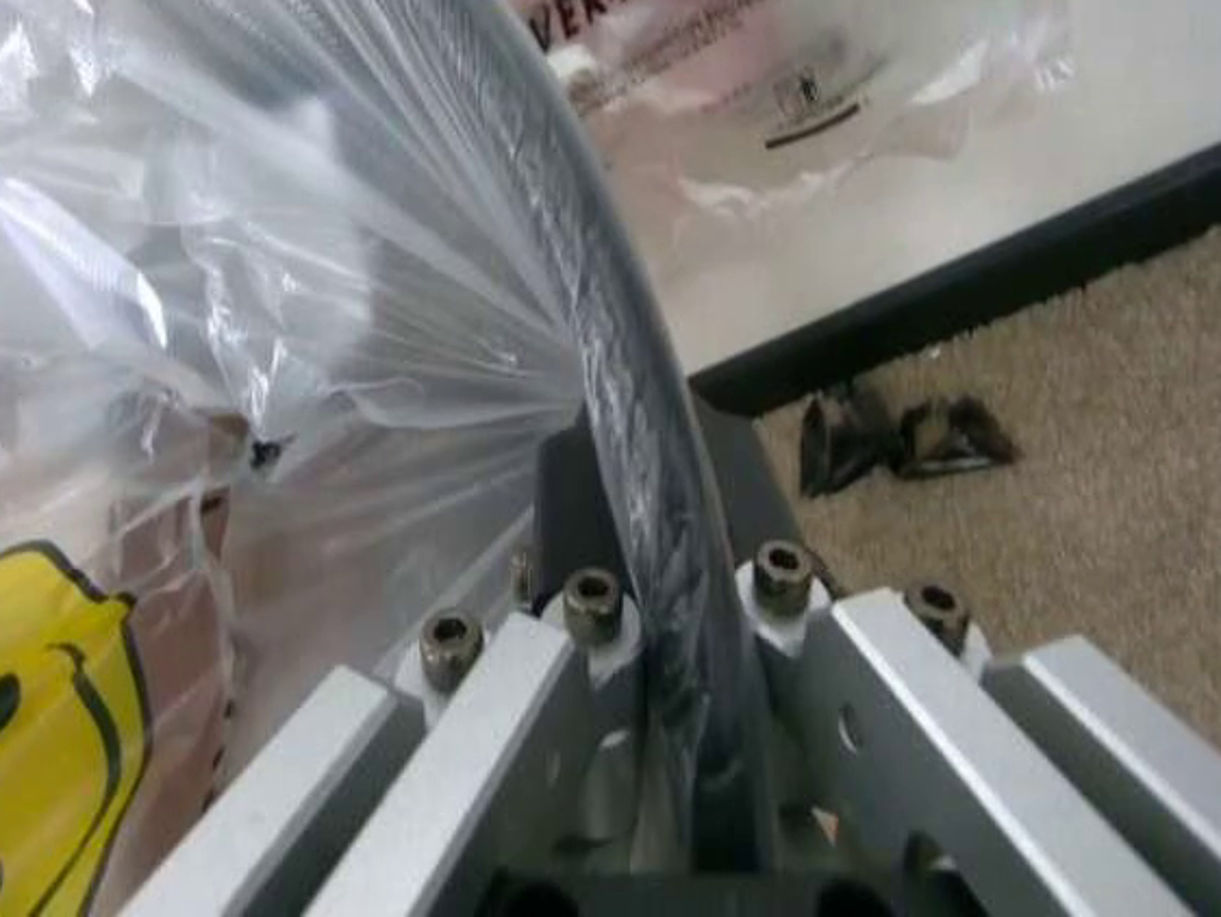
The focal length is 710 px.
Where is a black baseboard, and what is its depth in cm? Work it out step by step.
Position in the image: (996, 274)
Endpoints: (972, 253), (1000, 317)
Size in pixels = sqrt((1000 - 972)^2 + (317 - 253)^2) = 70 px
True size ≈ 4.2 cm
Depth = focal length * true size / size in pixels = 710 * 4.2 / 70 = 42.6 cm
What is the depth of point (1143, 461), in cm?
38.3
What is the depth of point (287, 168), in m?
0.147
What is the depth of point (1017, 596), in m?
0.391
